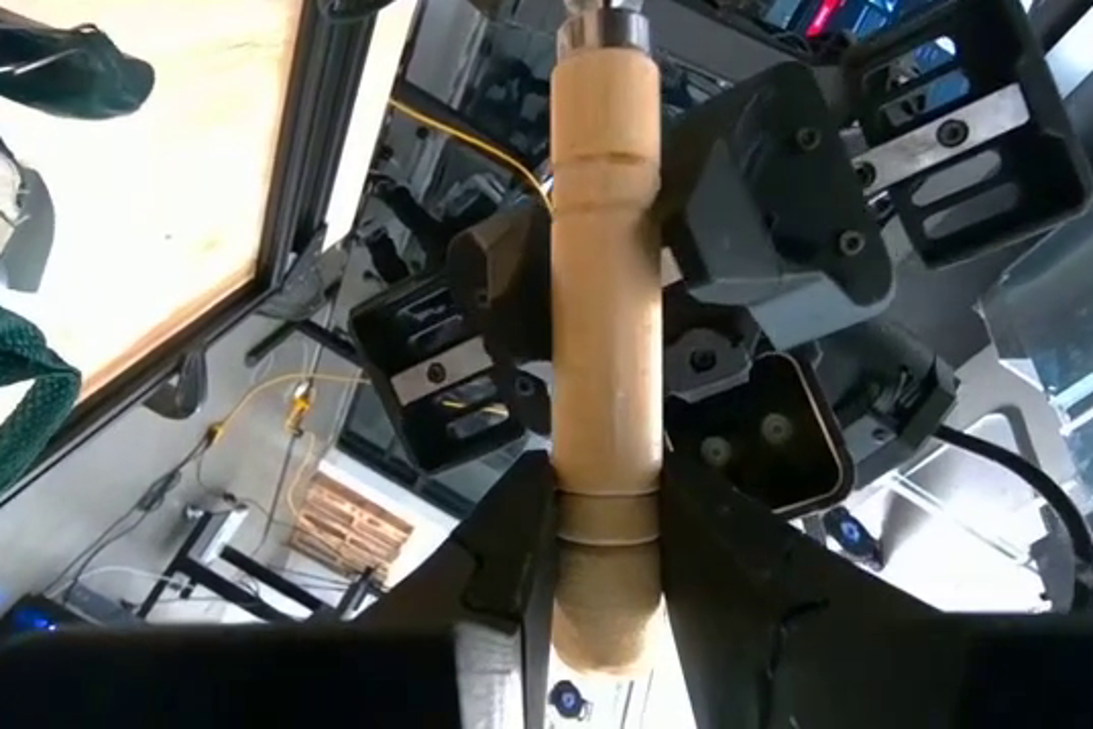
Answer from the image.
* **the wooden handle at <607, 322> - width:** 16 millimeters
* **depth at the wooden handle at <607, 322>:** 95 millimeters
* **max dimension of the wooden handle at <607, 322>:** 90 millimeters
